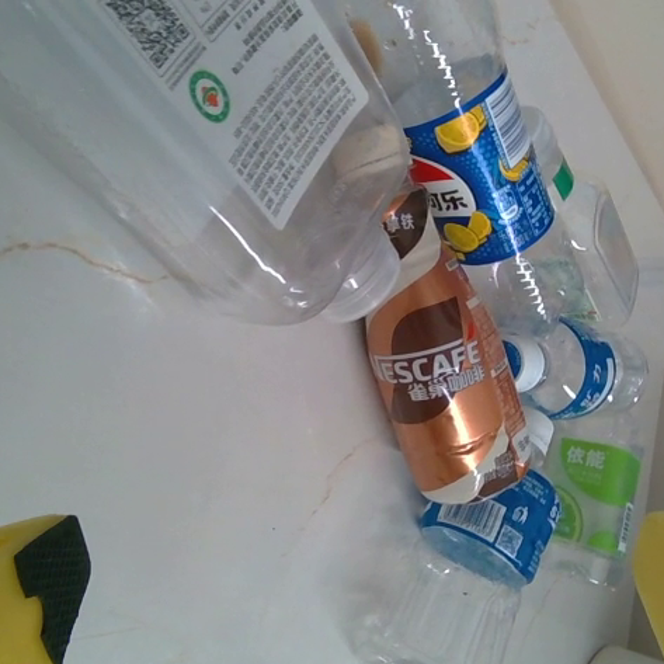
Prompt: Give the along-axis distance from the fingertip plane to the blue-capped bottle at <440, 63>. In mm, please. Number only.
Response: 173

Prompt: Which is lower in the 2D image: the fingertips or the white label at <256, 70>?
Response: the fingertips

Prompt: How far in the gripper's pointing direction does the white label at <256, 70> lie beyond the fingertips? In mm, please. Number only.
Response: 93

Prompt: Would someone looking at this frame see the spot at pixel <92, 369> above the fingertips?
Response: yes

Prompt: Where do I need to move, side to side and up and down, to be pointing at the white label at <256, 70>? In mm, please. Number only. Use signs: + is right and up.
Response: -27, 72

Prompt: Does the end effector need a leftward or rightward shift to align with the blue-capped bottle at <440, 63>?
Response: right

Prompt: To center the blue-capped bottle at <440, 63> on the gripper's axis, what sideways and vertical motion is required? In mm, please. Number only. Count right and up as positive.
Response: 33, 75

